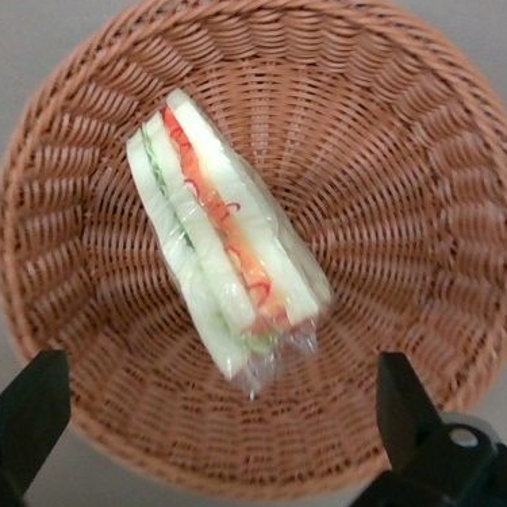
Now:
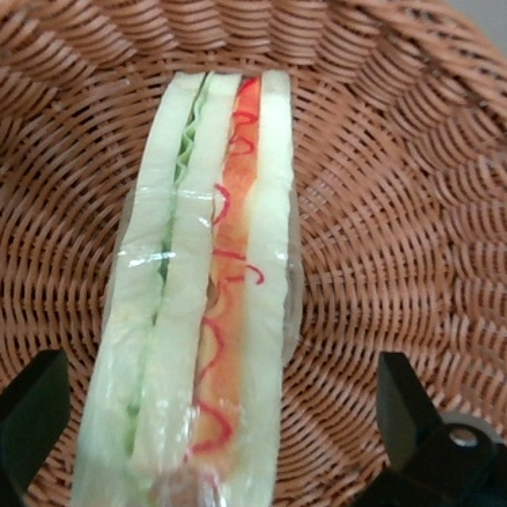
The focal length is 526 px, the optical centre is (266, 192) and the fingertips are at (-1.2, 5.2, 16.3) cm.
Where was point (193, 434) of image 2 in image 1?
[253, 302]
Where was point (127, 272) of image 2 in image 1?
[172, 258]
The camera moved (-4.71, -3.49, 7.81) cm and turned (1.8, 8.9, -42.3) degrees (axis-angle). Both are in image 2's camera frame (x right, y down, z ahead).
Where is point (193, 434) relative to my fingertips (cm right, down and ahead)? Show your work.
Match in image 1: (253, 302)
Lens distortion: small
Without the rotation = (253, 302) rotated by (-1.8, -8.9, 42.3) degrees = (98, 253)
Disparity in y = 253 - 434 = -181 px
Pixels from centre = 253 - 192 = 61 px
Depth = (focal length * move down - pixels from centre * move ahead) / disparity = (526 * (-3.49) - 61 * 7.81) / (-181) = (-1835.74 - 476.41) / (-181) = -2312.15 / (-181) = 12.8 cm
Right of the camera = (x - centre x) * depth / focal length = (193 - 266) * 12.8 / 526 = -1.8 cm
Down from the camera = (y - centre y) * depth / focal length = (434 - 192) * 12.8 / 526 = 5.9 cm
Offset = (right, down, depth) - fingertips = (-1.8, 5.9, 12.8) - (-1.2, 5.2, 16.3) = (-0.6, 0.7, -3.5) cm
Would closing now pinch that exact spot? maybe
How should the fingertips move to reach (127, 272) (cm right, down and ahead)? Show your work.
Match in image 1: (172, 258)
Lens distortion: small
Without the rotation = (172, 258) rotated by (-1.8, -8.9, 42.3) degrees = (64, 163)
Disparity in y = 163 - 272 = -109 px
Pixels from centre = 163 - 192 = -29 px
Depth = (focal length * move down - pixels from centre * move ahead) / disparity = (526 * (-3.49) - (-29) * 7.81) / (-109) = (-1835.74 - (-226.49)) / (-109) = -1609.25 / (-109) = 14.8 cm
Right of the camera = (x - centre x) * depth / focal length = (127 - 266) * 14.8 / 526 = -3.9 cm
Down from the camera = (y - centre y) * depth / focal length = (272 - 192) * 14.8 / 526 = 2.3 cm
Offset = (right, down, depth) - fingertips = (-3.9, 2.3, 14.8) - (-1.2, 5.2, 16.3) = (-2.7, -2.9, -1.5) cm
Would closing now pinch that exact spot? no
